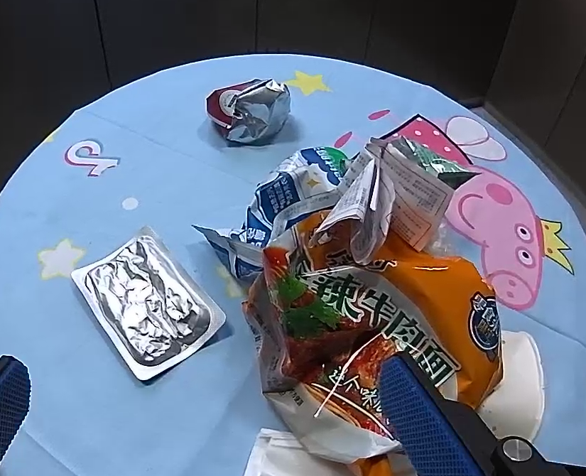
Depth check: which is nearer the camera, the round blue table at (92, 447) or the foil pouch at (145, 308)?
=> The round blue table is closest.
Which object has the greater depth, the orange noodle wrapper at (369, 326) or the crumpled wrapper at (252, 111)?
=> I'd go with the crumpled wrapper.
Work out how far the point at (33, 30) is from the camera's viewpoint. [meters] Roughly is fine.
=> Somewhere near 0.64 m.
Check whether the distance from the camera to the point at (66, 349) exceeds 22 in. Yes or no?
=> no
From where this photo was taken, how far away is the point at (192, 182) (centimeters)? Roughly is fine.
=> About 36 cm.
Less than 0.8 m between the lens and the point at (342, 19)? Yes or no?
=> no
